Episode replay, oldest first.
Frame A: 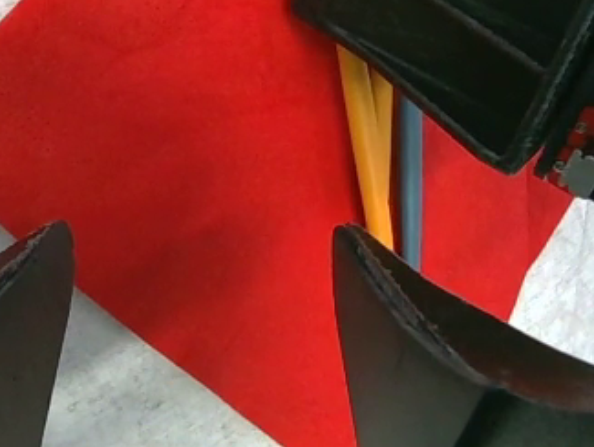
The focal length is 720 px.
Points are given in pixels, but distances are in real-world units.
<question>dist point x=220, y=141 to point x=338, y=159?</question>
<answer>43 millimetres.</answer>
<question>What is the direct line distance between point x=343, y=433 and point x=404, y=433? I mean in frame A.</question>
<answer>144 millimetres.</answer>
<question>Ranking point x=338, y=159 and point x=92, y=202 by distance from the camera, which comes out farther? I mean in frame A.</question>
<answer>Point x=338, y=159.</answer>
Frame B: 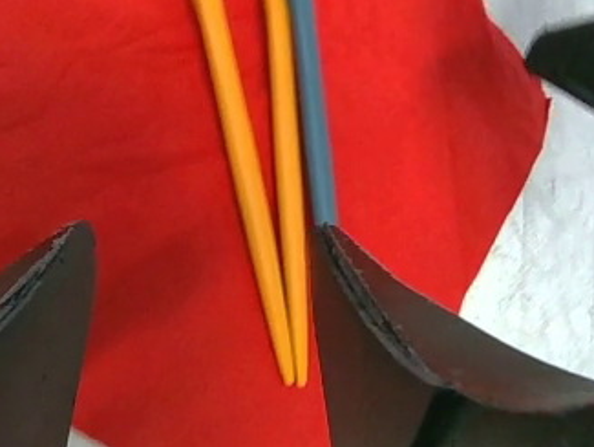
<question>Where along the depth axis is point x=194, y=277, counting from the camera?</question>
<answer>206 millimetres.</answer>
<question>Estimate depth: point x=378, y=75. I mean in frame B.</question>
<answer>245 millimetres.</answer>
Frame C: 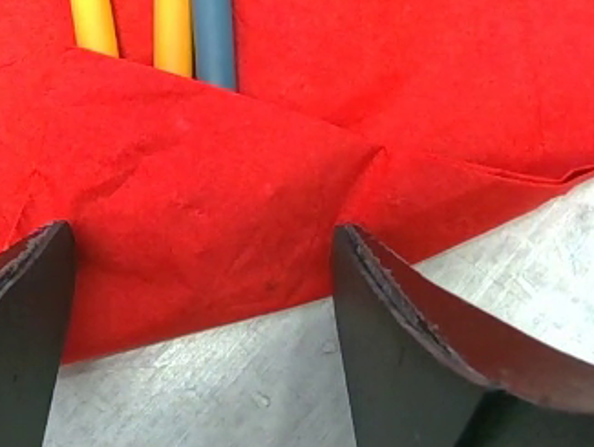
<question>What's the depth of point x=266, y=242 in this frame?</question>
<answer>149 millimetres.</answer>
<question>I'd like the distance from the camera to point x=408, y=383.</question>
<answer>93 millimetres.</answer>
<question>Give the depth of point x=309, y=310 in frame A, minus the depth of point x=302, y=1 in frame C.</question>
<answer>61 millimetres.</answer>
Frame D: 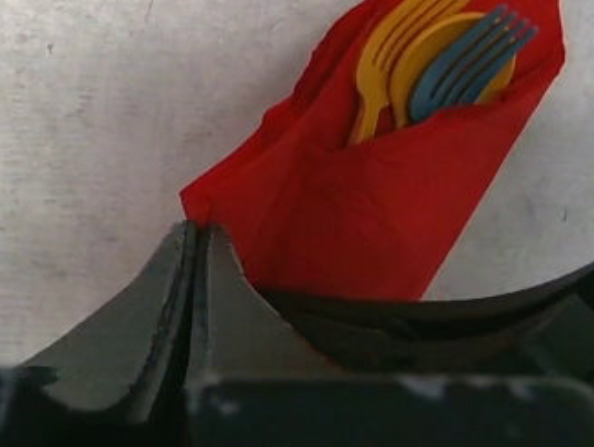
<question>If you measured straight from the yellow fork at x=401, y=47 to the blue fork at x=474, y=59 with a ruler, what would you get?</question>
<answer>24 millimetres.</answer>
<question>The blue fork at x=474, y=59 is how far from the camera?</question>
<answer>236 millimetres.</answer>
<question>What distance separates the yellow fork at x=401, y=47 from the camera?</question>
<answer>232 millimetres.</answer>
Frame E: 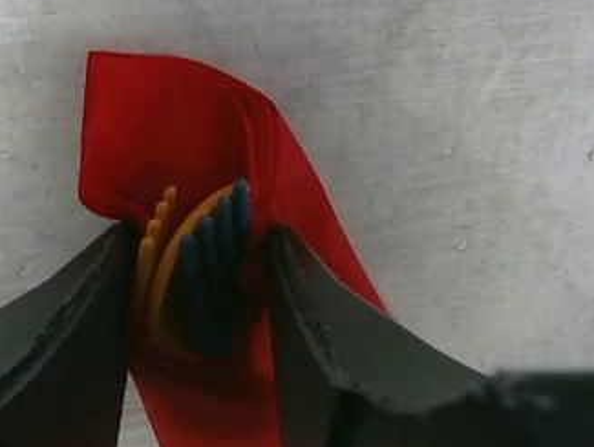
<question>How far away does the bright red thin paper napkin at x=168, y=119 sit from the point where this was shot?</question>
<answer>136 millimetres.</answer>
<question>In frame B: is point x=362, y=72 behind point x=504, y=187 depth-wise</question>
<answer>No.</answer>
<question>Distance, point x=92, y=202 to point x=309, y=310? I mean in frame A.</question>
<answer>77 millimetres.</answer>
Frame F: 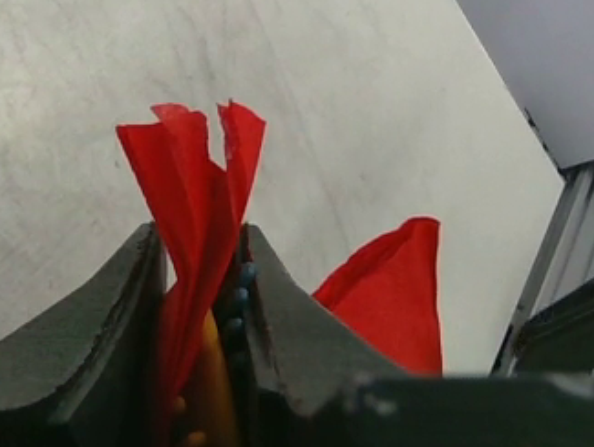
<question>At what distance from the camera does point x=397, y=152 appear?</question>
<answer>525 millimetres.</answer>
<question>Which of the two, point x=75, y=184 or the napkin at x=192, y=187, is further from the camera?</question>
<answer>Point x=75, y=184.</answer>
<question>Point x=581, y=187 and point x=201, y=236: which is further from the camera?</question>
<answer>Point x=581, y=187.</answer>
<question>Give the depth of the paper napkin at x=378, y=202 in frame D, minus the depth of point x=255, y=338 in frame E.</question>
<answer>89 millimetres.</answer>
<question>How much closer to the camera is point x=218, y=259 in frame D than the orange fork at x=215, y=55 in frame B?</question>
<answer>79 millimetres.</answer>
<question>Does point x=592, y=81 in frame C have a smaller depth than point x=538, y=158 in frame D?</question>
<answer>Yes.</answer>
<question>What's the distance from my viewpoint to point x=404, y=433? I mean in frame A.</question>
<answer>95 millimetres.</answer>
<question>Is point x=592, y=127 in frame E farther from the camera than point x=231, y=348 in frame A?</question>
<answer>No.</answer>
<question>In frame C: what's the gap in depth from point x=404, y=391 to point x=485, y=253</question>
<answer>66 millimetres.</answer>
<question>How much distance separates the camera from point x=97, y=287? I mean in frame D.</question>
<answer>241 millimetres.</answer>
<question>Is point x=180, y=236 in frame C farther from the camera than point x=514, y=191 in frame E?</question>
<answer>No.</answer>
